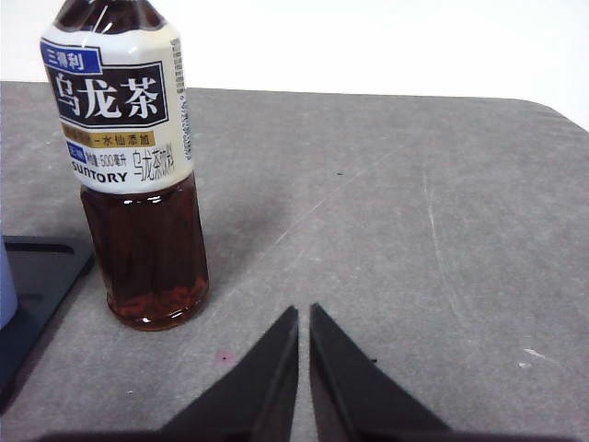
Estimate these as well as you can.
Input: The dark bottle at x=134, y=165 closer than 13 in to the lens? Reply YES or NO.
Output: YES
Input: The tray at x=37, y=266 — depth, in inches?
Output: Around 11.8 in
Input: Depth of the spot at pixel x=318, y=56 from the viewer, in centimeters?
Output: Around 65.5 cm
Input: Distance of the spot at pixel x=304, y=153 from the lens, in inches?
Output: Around 19.2 in
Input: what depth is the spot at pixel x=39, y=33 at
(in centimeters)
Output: Around 61.8 cm
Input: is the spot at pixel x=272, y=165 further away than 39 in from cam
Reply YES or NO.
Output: NO
